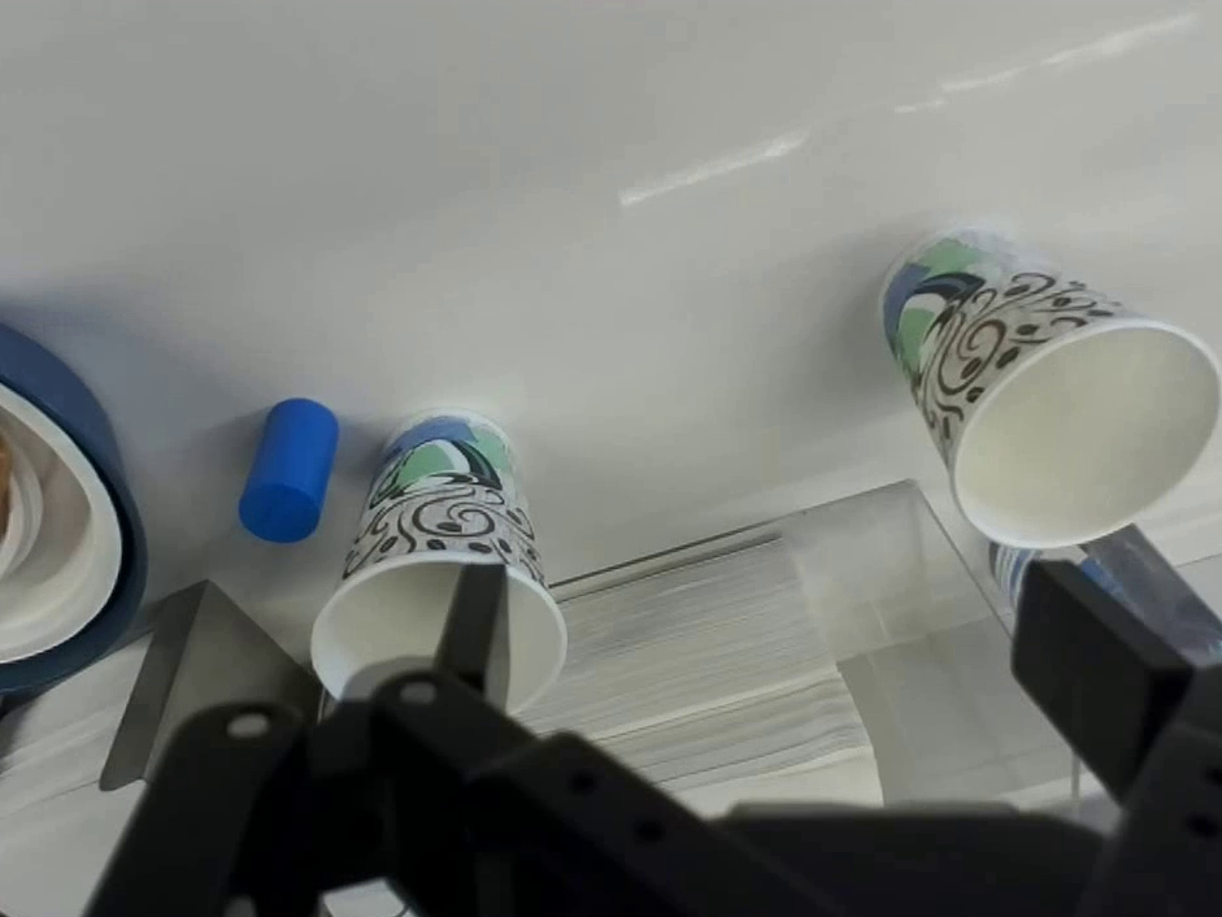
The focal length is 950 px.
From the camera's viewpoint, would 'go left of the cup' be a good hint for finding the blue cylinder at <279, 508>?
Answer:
yes
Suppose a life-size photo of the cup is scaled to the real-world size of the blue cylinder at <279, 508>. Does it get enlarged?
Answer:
no
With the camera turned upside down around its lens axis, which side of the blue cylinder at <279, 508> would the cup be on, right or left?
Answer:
left
